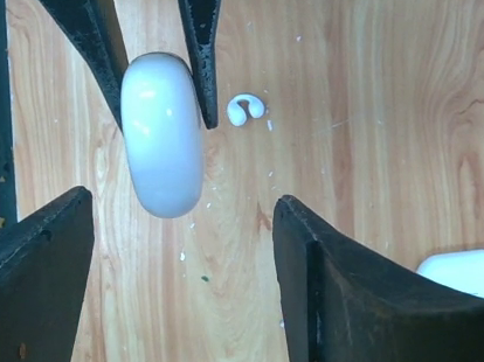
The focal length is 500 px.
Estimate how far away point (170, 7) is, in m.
0.40
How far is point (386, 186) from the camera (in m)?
0.39
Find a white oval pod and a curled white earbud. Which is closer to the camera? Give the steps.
White oval pod: at (160, 109), depth ≈ 14.7 cm
Curled white earbud: at (256, 108), depth ≈ 38.7 cm
Comparison: 14.7 < 38.7
Closer to the camera: white oval pod
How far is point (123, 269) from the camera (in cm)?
41.0
